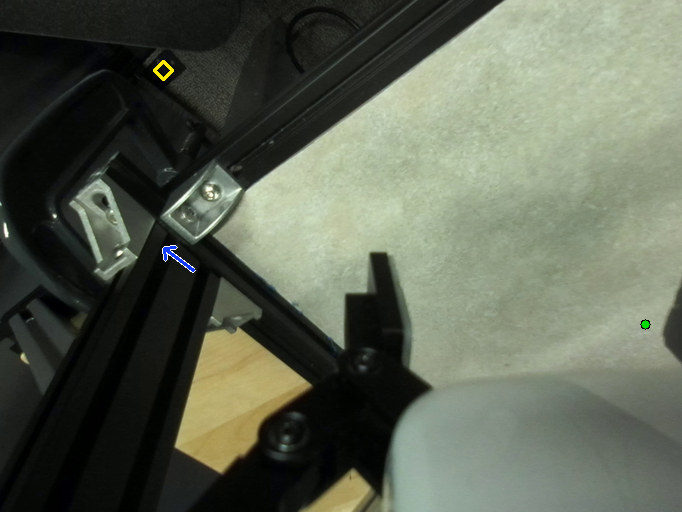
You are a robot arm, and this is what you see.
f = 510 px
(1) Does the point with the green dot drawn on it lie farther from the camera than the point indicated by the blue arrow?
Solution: Yes
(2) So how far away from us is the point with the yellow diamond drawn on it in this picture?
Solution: Roughly 107.4cm.
